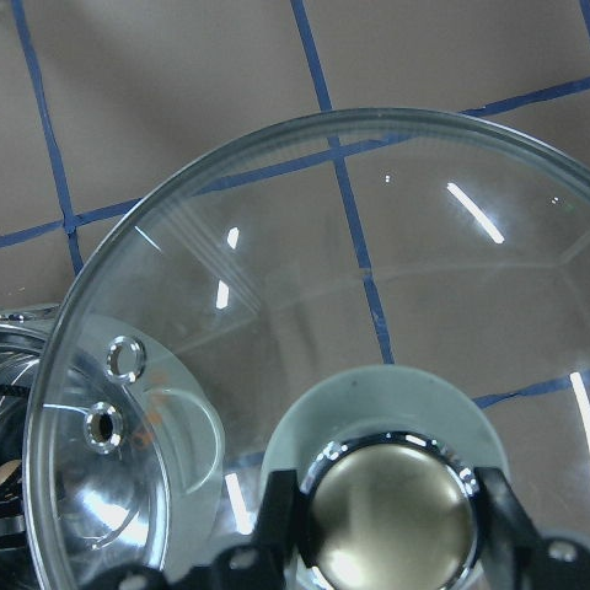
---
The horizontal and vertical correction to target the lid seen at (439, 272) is 68mm right and 42mm up.
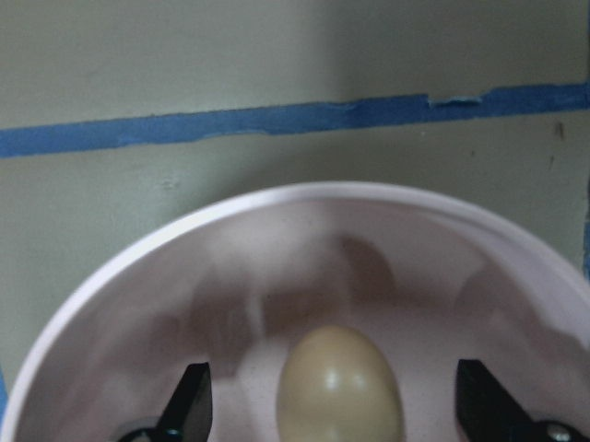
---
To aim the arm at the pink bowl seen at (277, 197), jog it 19mm left and 67mm up.
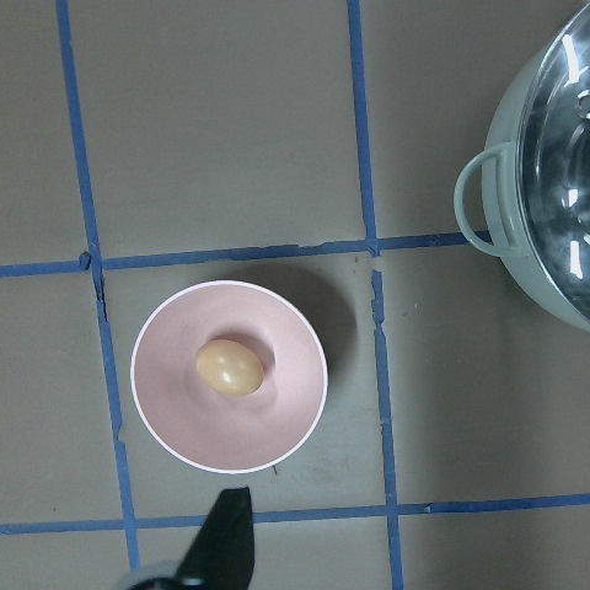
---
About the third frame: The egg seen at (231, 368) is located 324mm from the end effector's fingertips.
